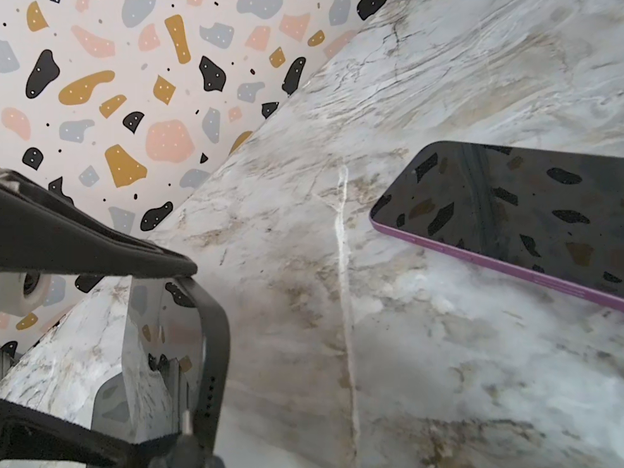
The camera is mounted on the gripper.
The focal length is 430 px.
Q: I want the one farther from the camera, the spot at pixel [6, 361] or the spot at pixel [494, 275].
A: the spot at pixel [6, 361]
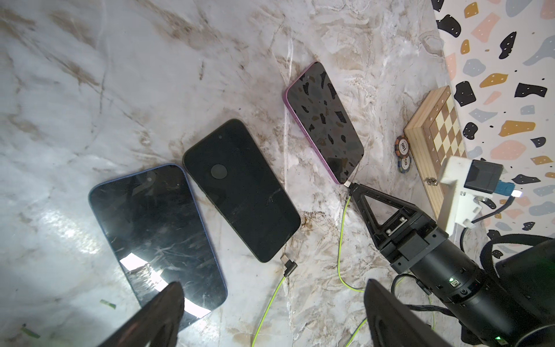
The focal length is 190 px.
Q: I want the one farther from the camera, the spot at pixel [52, 20] or the spot at pixel [437, 114].
A: the spot at pixel [437, 114]
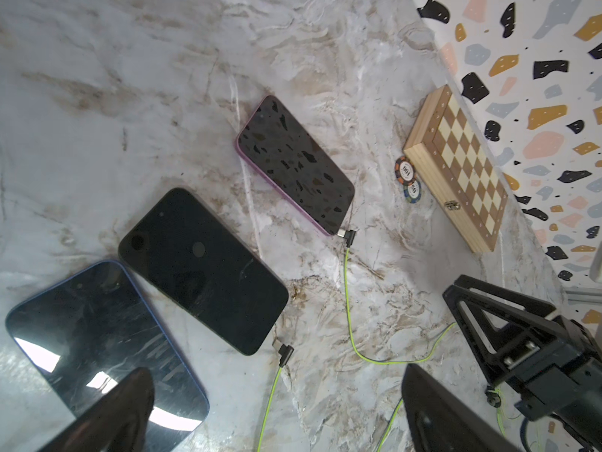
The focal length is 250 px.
Q: I want the one farther from the camera, the spot at pixel [338, 374] or the spot at pixel [439, 262].
A: the spot at pixel [439, 262]
